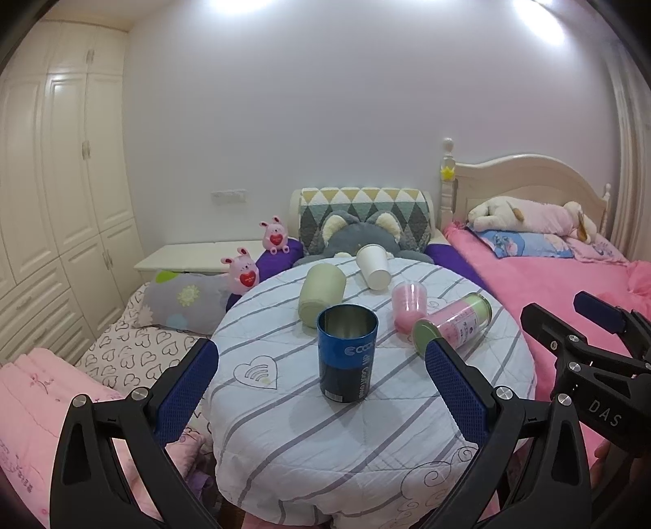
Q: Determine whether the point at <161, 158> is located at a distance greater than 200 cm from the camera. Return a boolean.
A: false
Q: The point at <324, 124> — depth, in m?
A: 1.190 m
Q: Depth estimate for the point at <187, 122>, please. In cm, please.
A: 124.7 cm
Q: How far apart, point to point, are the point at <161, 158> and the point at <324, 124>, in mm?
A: 1149 mm
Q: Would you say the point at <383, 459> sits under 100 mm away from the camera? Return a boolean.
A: false
